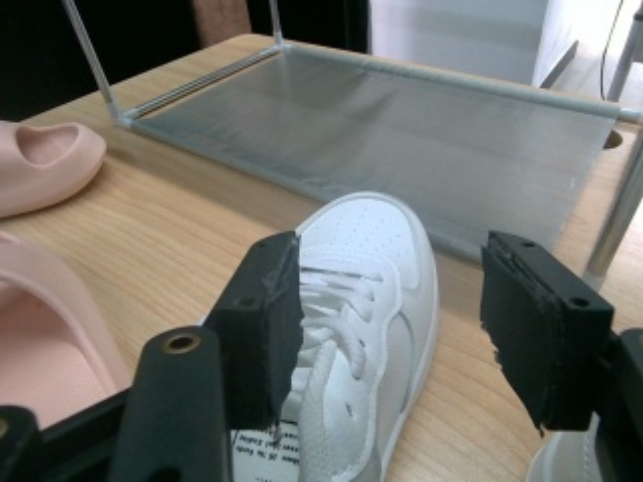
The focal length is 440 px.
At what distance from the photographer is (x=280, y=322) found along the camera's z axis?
82 mm

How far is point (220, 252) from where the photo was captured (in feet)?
1.04

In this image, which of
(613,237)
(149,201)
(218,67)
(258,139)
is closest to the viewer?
(613,237)

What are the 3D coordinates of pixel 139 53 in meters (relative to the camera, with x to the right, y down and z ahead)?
(-0.536, -0.557, 1.329)

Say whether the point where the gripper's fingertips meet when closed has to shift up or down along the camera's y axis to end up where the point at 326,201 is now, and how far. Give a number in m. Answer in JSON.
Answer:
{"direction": "up", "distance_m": 0.037}

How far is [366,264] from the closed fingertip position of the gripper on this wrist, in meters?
0.08

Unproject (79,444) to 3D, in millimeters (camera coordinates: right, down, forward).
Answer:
(-34, 29, 64)

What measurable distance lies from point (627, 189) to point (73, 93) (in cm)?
130.5

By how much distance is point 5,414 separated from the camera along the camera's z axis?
58 millimetres

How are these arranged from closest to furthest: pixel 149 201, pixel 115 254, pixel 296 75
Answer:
pixel 115 254 < pixel 149 201 < pixel 296 75

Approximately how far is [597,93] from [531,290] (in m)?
2.11

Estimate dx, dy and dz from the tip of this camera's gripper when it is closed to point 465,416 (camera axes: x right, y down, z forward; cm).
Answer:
(5.3, 8.0, 9.8)

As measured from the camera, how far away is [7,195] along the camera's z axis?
36.7 cm

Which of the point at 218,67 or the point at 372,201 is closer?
the point at 372,201

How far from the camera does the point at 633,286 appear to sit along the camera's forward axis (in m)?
0.25

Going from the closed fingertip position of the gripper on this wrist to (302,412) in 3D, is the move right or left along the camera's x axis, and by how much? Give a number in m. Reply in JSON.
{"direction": "left", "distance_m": 0.022}

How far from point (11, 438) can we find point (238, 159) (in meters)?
0.36

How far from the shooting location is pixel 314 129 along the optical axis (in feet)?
1.43

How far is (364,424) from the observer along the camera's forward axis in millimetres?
118

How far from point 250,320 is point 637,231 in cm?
31.6

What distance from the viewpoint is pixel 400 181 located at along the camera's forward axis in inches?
13.93

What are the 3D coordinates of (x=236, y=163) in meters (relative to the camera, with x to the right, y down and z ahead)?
(-0.075, -0.069, 0.397)

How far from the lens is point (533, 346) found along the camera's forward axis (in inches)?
3.06

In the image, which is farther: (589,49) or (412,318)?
(589,49)

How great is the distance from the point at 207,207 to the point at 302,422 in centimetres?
27.5

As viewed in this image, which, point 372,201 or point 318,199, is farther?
point 318,199

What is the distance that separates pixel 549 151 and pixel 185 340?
37.9cm
